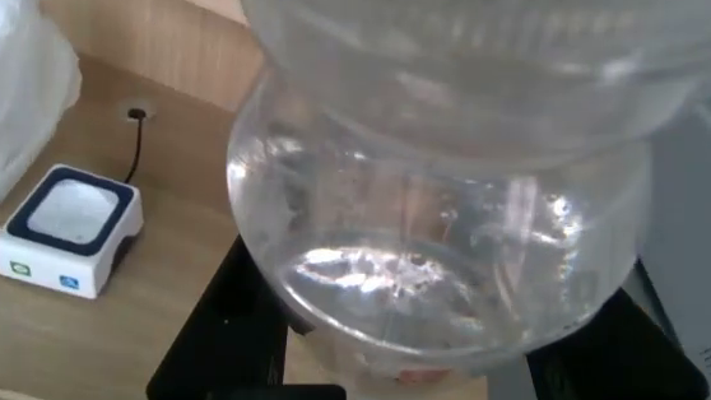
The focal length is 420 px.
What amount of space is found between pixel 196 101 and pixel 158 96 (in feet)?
0.188

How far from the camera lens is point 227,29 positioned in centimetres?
60.9

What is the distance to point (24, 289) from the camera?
0.416m

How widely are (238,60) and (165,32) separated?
11.6cm

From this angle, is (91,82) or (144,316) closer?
(144,316)

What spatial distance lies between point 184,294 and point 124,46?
0.425 meters

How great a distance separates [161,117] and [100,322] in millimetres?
332

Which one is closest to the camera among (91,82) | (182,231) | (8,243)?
(8,243)

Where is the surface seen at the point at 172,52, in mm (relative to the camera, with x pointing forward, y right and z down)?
(647, -282, -228)

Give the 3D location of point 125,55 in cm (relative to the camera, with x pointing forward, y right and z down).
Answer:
(66.1, -36.4, -22.9)

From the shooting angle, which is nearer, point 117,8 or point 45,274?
point 45,274

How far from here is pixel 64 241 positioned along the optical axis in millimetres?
404

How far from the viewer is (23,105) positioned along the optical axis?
449 millimetres

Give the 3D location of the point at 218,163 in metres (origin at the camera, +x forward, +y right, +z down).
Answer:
(0.616, -0.201, -0.054)

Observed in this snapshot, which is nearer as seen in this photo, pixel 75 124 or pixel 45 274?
pixel 45 274

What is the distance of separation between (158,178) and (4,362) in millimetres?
262

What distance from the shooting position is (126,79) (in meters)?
0.664

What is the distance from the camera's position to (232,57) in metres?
0.635

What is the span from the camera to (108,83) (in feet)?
2.122

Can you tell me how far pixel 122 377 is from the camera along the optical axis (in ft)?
1.311

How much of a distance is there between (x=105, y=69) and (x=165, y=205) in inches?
11.39

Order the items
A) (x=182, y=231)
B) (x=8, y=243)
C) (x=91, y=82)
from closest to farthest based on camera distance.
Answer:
(x=8, y=243) → (x=182, y=231) → (x=91, y=82)

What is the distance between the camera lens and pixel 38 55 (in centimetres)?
46.1
